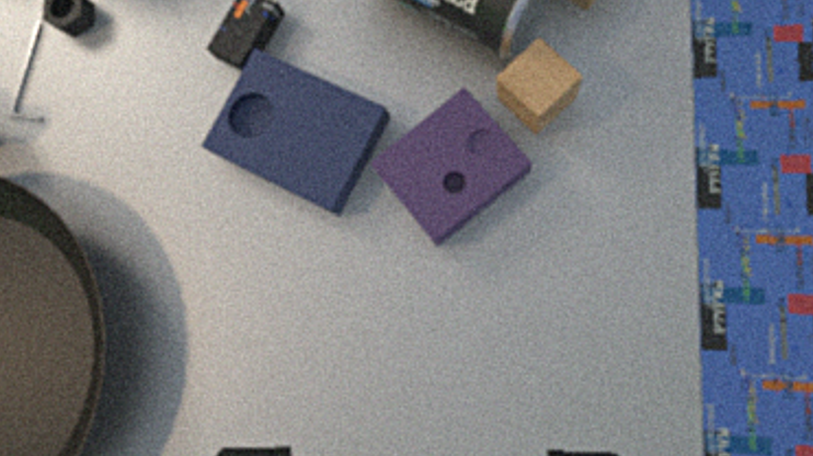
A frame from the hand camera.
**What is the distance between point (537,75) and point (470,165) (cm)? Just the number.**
7.0

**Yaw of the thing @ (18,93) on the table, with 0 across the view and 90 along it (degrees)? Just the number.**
79

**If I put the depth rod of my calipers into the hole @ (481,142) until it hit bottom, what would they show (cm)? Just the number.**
0.4

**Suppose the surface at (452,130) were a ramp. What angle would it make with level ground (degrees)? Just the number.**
0

